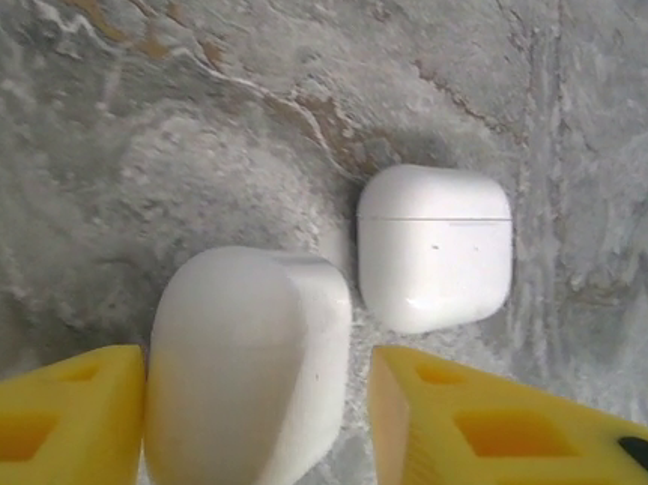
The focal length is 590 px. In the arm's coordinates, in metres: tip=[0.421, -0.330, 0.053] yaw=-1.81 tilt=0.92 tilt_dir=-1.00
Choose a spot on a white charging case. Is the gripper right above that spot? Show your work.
White charging case: at (248, 373)
Where the gripper would land: (252, 378)
Error right in the picture ≈ 0.000 m
Error up in the picture ≈ 0.001 m
Picture right, in the arm's axes = (cos(yaw), sin(yaw)) = (cos(-1.81), sin(-1.81)) = (-0.237, -0.972)
Picture up, in the arm's axes = (-sin(yaw), cos(yaw)) = (0.972, -0.237)
Move = error right × picture right + error up × picture up = 0.000 × (-0.237, -0.972) + 0.001 × (0.972, -0.237) = (0.001, 0.000) m
Target = tip + move = (0.421, -0.330) + (0.001, 0.000) = (0.422, -0.330) m
Distance to move = √(0.001² + 0.000²) = 0.001 m
Lined up (within 0.02 m)? 0.001 < 0.02, so yes
